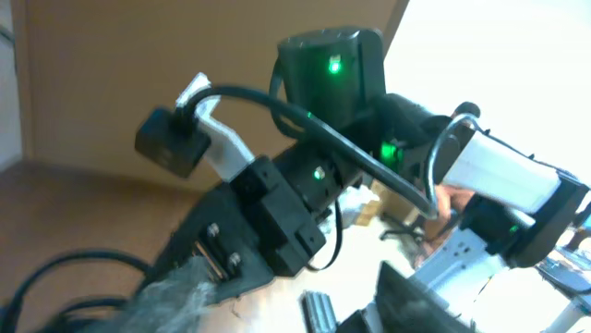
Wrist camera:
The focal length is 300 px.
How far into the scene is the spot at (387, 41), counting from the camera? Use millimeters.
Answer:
About 788 millimeters
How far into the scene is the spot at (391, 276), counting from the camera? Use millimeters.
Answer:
About 80 millimeters
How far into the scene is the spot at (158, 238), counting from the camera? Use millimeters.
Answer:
About 691 millimeters
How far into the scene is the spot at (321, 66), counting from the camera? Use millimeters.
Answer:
About 195 millimeters
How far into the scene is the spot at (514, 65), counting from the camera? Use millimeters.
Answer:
About 2489 millimeters
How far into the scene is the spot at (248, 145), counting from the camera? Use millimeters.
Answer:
About 873 millimeters
